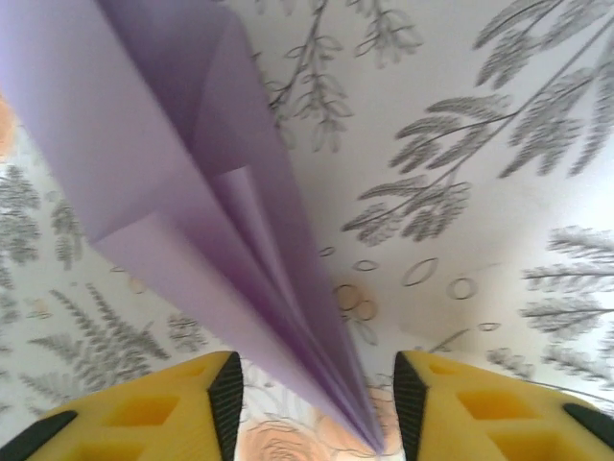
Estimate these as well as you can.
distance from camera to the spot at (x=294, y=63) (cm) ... 10
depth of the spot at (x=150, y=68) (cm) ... 11
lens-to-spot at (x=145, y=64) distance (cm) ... 11
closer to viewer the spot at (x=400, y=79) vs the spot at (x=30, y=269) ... spot at (x=400, y=79)
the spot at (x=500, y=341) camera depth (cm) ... 10
